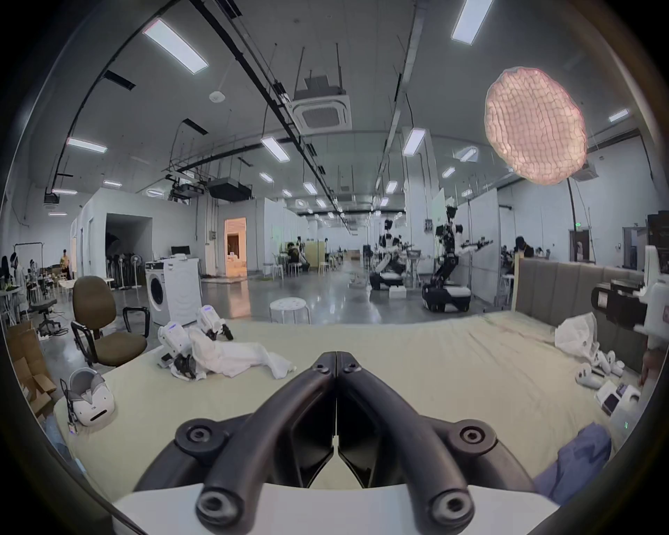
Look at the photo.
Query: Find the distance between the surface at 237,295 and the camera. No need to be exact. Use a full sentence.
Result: Measured from the camera, the surface at 237,295 is 4.0 meters away.
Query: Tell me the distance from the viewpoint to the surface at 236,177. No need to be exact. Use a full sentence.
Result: The estimated depth of the surface at 236,177 from the camera is 6.2 meters.
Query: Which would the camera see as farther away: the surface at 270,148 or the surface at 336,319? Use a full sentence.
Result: Of the surface at 270,148 and the surface at 336,319, the more distant from the viewpoint is the surface at 270,148.
